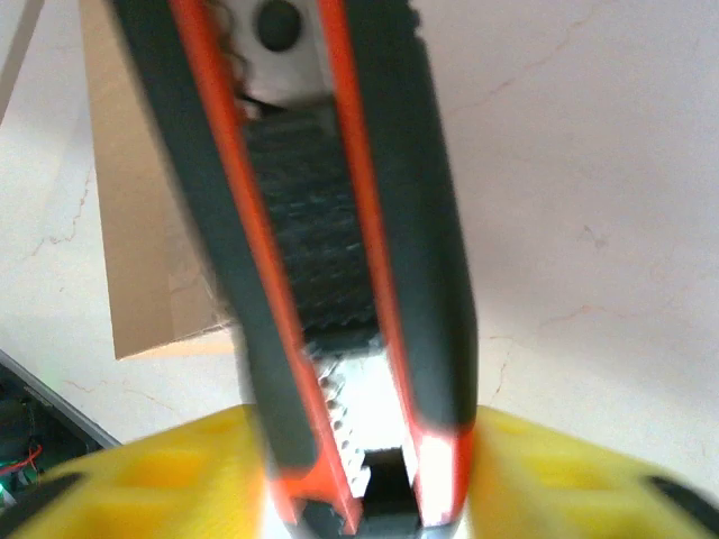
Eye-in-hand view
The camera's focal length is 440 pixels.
does the box at (147, 258) exceed 11 in in distance from the camera
A) Yes
B) No
B
distance from camera to the orange-and-black utility knife at (338, 225)?
A) 2.3 in
B) 1.5 in
A
I wonder if the spot at (308, 343) is further away from the camera than the spot at (18, 171).
A) Yes
B) No
B
I'm trying to figure out if the spot at (536, 58) or the spot at (185, 451) is closer to the camera. Which?
A) the spot at (536, 58)
B) the spot at (185, 451)
B
What's the z-distance of the spot at (439, 166) from the camera?
A) 1.2 in
B) 4.1 in
C) 2.2 in
C
